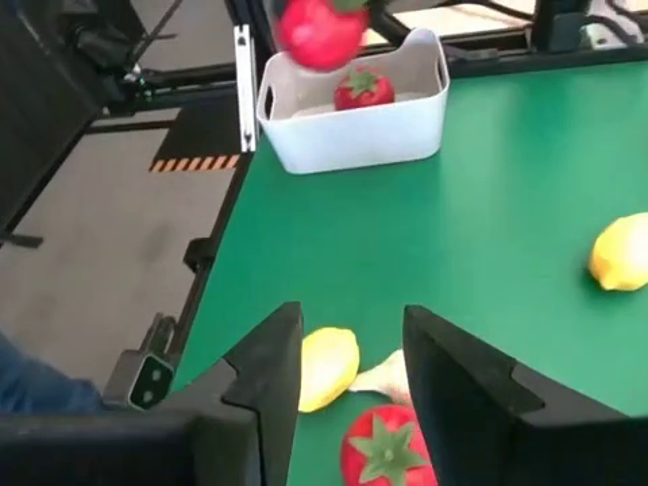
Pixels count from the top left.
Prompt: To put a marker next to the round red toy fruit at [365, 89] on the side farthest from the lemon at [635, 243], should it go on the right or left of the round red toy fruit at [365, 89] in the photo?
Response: left

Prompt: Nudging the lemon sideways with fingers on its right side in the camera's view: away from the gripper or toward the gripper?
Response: toward the gripper

